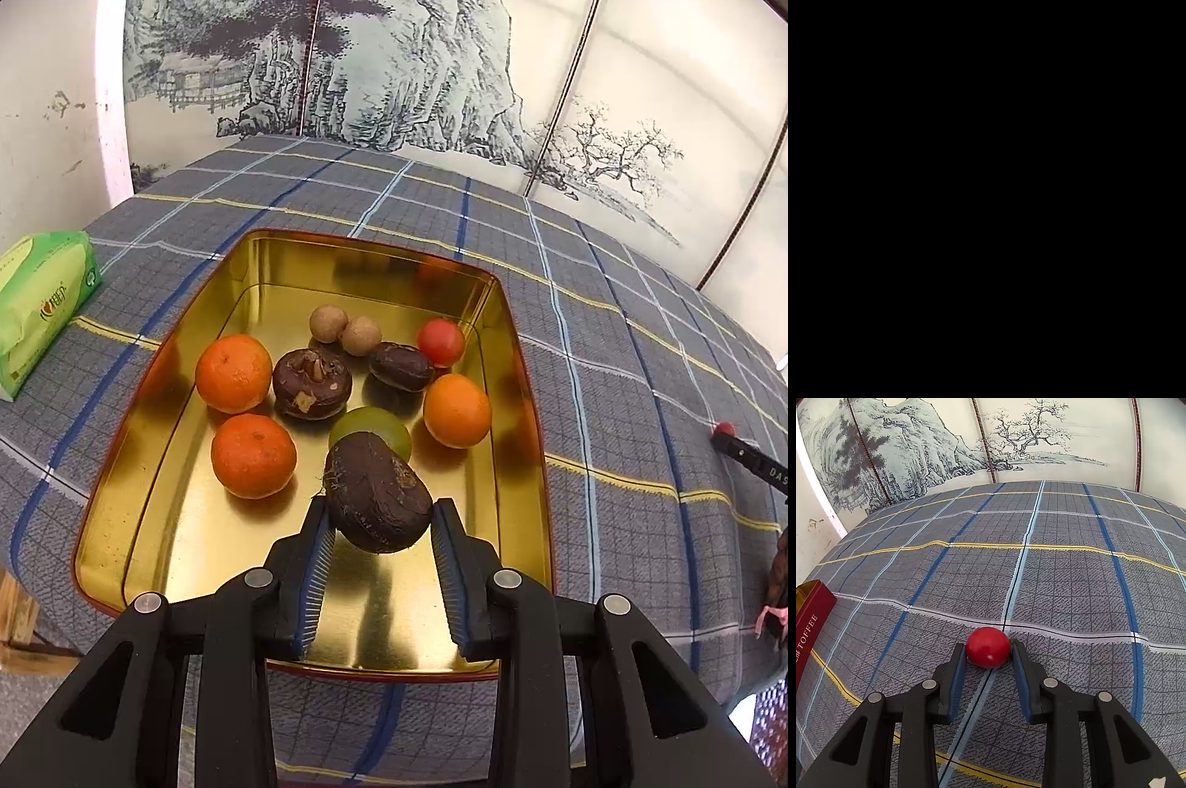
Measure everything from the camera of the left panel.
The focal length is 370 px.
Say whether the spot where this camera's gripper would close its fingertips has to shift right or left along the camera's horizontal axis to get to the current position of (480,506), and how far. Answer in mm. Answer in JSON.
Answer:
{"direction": "right", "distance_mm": 50}

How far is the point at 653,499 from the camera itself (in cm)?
21.2

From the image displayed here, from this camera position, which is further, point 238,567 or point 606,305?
point 606,305

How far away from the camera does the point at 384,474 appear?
0.106 m

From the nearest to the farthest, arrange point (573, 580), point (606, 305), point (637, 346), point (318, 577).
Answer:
point (318, 577) → point (573, 580) → point (637, 346) → point (606, 305)

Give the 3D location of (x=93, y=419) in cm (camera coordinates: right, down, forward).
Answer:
(-17.3, 1.2, 16.5)

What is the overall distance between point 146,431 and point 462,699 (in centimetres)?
18.5

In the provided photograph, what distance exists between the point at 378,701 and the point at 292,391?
15.2cm

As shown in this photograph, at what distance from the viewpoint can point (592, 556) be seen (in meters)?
0.178

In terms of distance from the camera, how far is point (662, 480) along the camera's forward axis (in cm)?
22.4

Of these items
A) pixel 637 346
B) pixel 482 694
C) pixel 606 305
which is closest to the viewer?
pixel 482 694

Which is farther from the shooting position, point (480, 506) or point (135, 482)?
point (480, 506)

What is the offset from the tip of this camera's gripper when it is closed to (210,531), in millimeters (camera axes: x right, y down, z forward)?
(-79, 22, 19)

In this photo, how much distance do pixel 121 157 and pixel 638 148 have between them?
3.949ft

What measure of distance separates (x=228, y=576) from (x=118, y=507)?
5.6 cm

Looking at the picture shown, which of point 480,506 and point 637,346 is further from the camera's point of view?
point 637,346

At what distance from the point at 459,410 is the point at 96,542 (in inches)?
6.80

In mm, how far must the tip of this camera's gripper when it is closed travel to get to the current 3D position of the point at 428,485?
64

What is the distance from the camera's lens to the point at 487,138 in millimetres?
596

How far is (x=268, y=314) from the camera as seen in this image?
241 millimetres

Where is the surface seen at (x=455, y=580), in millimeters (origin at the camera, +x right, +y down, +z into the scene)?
(14, 42, 77)

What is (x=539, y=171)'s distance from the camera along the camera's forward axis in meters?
0.626

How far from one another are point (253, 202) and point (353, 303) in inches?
8.32

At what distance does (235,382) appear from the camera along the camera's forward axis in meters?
0.167

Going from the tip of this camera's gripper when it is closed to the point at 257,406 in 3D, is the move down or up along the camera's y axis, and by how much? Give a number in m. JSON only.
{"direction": "up", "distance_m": 0.035}

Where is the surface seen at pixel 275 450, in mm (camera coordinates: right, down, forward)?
(-50, 24, 151)

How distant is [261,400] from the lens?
0.183 meters
